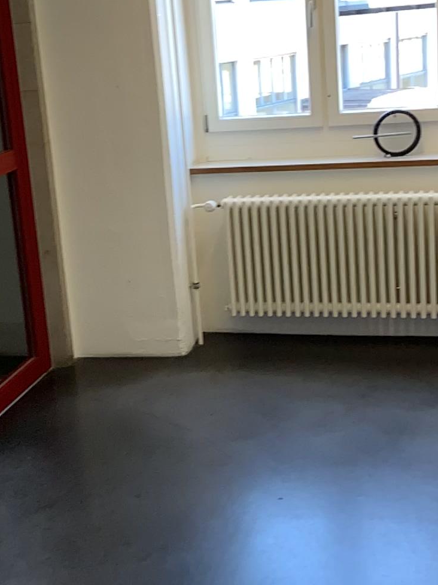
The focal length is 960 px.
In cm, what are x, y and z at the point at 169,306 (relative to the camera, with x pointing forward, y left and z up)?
(465, 24, -7)

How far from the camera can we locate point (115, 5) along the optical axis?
4.26 metres

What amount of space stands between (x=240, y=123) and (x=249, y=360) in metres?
1.23

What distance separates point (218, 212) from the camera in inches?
186

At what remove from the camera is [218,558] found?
296 centimetres

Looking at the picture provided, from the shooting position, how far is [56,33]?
172 inches

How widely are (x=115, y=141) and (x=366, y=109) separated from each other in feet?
4.23

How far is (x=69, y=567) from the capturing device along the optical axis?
296 cm

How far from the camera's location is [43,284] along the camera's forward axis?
4620 mm

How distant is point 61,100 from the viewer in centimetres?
446

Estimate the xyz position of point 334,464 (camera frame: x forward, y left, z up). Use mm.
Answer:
(3490, -413, -609)

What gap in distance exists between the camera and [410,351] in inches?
179

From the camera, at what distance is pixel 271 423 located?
12.7ft

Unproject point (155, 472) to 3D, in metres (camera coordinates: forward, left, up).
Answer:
(3.52, 0.23, -0.65)
